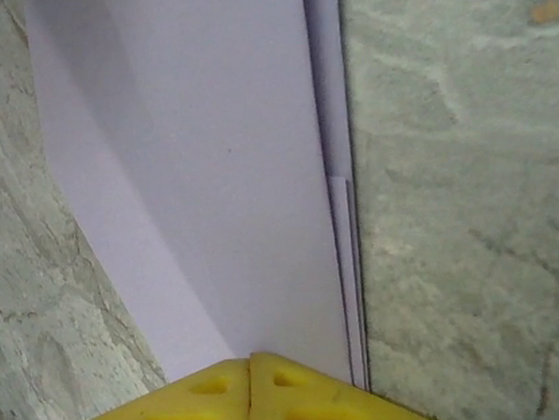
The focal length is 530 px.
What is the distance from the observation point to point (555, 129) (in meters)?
0.055

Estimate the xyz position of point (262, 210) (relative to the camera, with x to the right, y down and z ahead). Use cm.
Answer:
(-0.3, 0.0, 8.9)

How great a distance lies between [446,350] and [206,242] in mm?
49

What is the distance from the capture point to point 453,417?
72mm

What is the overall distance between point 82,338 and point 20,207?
4.7 cm

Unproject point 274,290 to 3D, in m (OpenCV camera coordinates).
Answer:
(-0.001, 0.014, 0.091)

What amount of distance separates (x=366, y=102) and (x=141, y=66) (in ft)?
0.178

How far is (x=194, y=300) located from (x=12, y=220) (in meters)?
0.095

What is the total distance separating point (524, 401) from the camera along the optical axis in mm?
65

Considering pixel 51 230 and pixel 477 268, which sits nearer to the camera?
pixel 477 268

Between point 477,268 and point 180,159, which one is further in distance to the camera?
point 180,159

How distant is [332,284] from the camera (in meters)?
0.081

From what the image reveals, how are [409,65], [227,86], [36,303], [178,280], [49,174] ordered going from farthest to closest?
[36,303] > [49,174] > [178,280] > [227,86] > [409,65]

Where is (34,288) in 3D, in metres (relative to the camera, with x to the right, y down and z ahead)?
(-0.081, 0.026, 0.168)

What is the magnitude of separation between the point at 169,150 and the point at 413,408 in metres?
0.063

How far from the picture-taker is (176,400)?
7.5 centimetres

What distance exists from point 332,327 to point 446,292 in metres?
0.021

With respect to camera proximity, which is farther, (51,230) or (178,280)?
(51,230)

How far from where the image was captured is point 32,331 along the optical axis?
17.8 centimetres

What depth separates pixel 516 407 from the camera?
0.066 meters

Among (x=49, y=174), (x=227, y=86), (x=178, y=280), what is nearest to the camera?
(x=227, y=86)

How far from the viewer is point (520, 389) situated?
0.213 ft

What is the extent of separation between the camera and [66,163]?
13.4 centimetres
